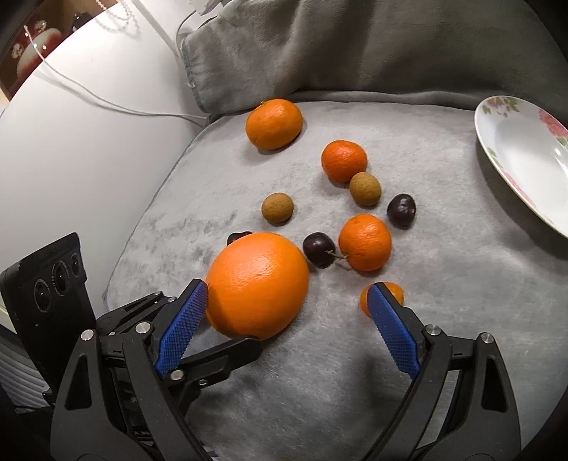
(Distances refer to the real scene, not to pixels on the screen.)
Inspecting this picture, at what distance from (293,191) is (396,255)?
0.12m

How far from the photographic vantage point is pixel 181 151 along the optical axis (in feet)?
1.30

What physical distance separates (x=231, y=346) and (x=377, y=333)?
8.9 cm

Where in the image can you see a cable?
(131, 110)

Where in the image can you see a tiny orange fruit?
[396,294]

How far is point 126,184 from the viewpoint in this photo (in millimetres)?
309

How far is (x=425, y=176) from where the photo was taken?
6.17 inches

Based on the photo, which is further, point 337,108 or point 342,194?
point 337,108

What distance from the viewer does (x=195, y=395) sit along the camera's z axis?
0.08 meters

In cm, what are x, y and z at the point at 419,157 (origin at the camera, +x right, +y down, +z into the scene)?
(12.3, -6.1, 16.7)

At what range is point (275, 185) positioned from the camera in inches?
8.97

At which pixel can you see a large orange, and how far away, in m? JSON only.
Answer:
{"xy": [257, 284], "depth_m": 0.118}

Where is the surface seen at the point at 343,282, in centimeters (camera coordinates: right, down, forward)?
(4.1, 4.2, 14.7)

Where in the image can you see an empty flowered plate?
[525,153]

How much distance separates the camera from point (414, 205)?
14.0 centimetres

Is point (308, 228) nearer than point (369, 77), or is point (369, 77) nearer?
point (308, 228)

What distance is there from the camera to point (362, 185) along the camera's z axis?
0.16 meters

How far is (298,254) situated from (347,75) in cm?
25.5

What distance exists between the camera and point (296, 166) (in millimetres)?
228

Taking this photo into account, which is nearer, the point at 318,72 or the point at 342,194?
the point at 342,194

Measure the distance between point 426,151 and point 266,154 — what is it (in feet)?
0.61
